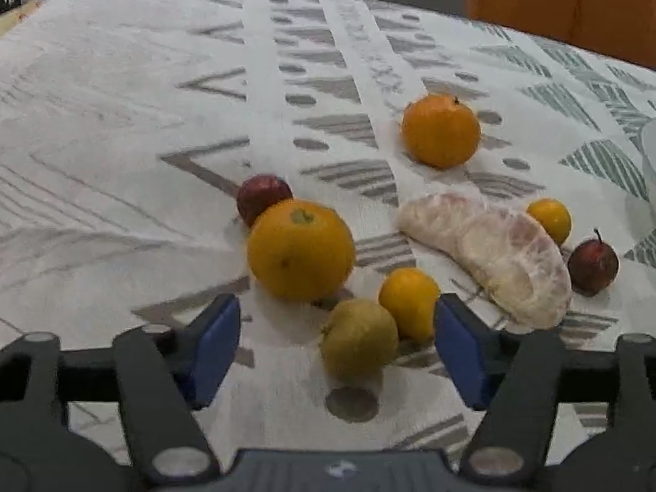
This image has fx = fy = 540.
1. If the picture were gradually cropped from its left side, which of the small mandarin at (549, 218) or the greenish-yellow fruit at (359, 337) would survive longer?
the small mandarin
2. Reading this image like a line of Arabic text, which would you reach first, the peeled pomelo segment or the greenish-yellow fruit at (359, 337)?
the peeled pomelo segment
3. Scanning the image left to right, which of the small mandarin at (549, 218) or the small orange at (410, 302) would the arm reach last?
the small mandarin
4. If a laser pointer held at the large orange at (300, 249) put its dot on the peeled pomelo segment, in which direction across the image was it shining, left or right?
right
